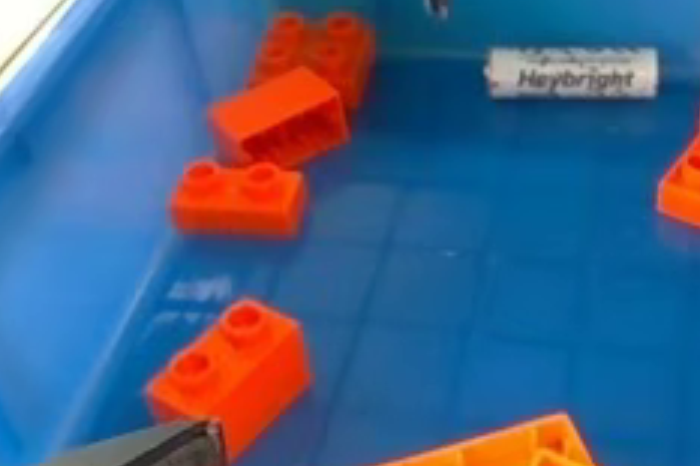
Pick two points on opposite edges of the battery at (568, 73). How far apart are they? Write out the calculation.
Physical size: about 4.6 cm
Edges: (485, 73), (656, 73)
Size in the image = 656 - 485 = 171 px
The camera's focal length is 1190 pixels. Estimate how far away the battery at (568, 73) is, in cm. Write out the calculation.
Distance from the camera = focal length * physical size / size in the image = 1190 * 4.6 / 171 = 32.0 cm
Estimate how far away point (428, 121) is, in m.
0.316
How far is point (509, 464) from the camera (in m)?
0.226
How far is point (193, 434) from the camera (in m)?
0.098
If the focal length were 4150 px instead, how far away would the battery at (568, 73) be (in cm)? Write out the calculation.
Distance from the camera = focal length * physical size / size in the image = 4150 * 4.6 / 171 = 111.6 cm
